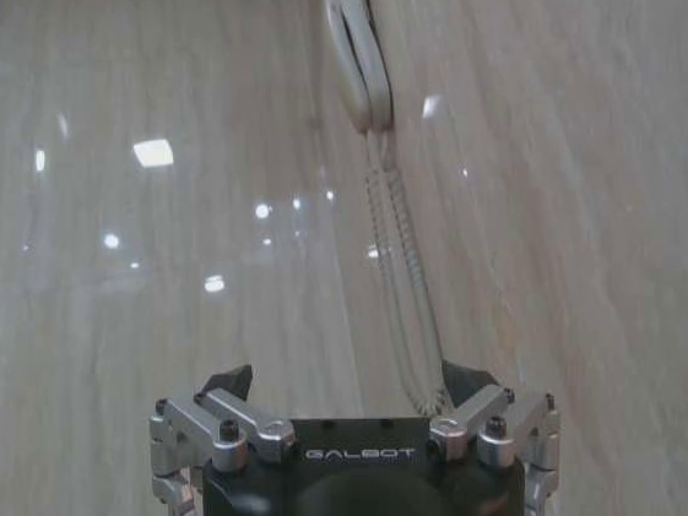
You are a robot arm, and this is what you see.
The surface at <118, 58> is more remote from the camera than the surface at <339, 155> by 30.2 centimetres.
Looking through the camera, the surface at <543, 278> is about 26.0 centimetres away.
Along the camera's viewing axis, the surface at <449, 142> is 37.8 centimetres out.
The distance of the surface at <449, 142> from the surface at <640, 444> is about 24.1 centimetres.
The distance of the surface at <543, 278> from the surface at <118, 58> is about 147.3 centimetres.
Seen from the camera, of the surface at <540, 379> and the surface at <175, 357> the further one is the surface at <175, 357>.
